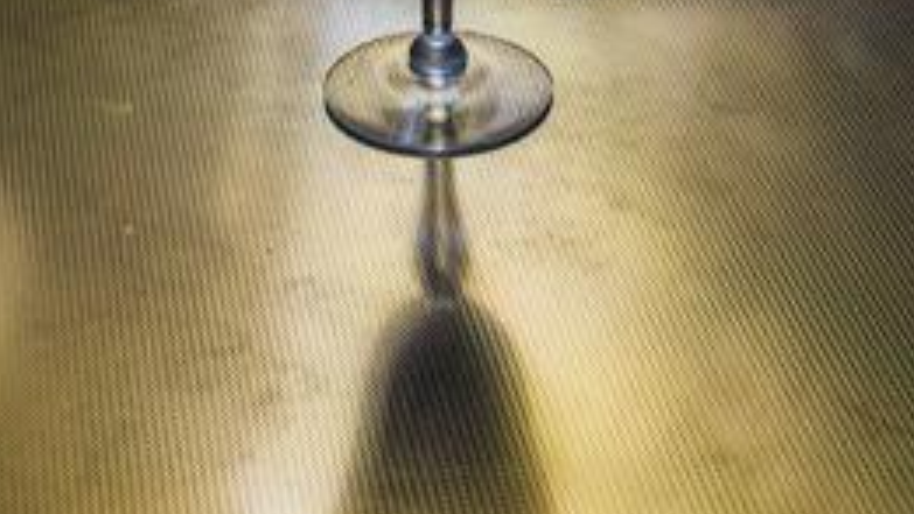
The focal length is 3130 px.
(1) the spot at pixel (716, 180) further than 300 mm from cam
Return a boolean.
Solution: true
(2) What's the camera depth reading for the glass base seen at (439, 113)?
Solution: approximately 805 mm
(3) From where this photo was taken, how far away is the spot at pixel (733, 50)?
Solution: approximately 841 mm
